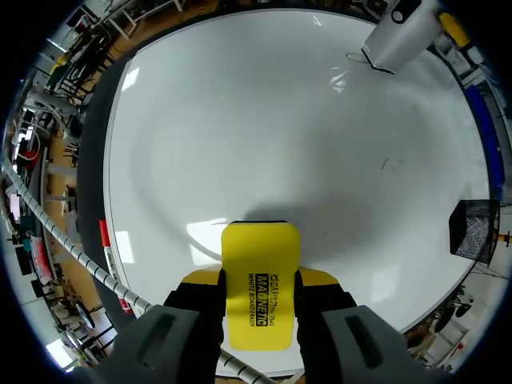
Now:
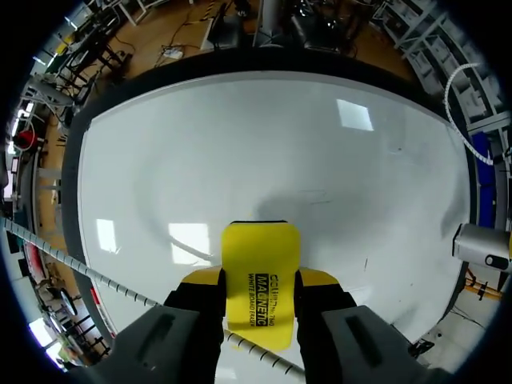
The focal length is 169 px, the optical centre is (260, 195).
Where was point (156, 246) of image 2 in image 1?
[232, 87]
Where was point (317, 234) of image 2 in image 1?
[372, 76]
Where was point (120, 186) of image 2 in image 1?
[185, 64]
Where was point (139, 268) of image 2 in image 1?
[200, 121]
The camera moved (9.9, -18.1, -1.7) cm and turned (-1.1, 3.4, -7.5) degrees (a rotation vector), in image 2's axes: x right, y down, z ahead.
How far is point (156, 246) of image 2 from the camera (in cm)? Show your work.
Match in image 1: (232, 87)
Lens distortion: too large to triangulate
Depth by eye ≈ 16.5 cm
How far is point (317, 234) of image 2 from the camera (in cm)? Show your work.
Match in image 1: (372, 76)
Lens distortion: too large to triangulate
Depth by eye ≈ 16.6 cm
